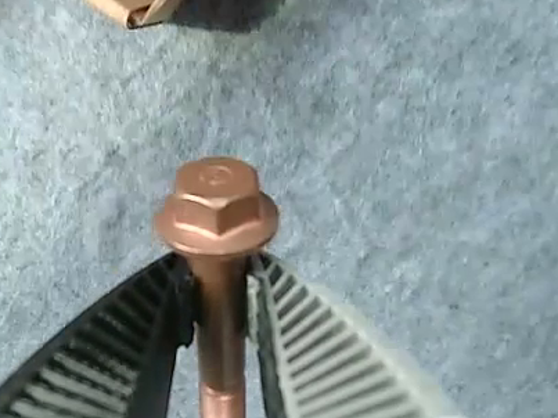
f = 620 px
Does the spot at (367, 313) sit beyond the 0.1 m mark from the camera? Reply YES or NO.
YES

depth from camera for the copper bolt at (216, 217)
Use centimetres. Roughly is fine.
Around 11 cm.

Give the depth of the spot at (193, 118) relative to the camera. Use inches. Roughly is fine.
Looks like 9 in.

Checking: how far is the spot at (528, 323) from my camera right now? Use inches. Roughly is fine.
9 in or so.

